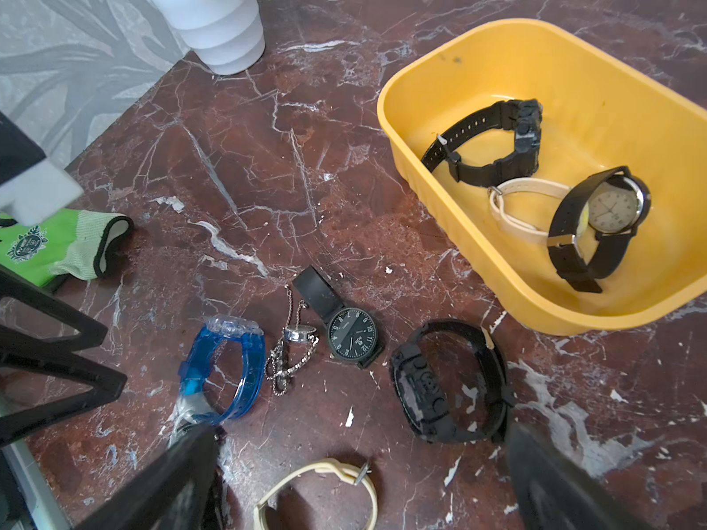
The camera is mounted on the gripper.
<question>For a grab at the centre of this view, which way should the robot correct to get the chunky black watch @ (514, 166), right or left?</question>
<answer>Right.</answer>
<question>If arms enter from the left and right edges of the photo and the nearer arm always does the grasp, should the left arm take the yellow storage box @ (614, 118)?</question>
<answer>No.</answer>
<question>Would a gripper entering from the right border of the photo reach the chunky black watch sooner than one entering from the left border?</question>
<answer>Yes.</answer>
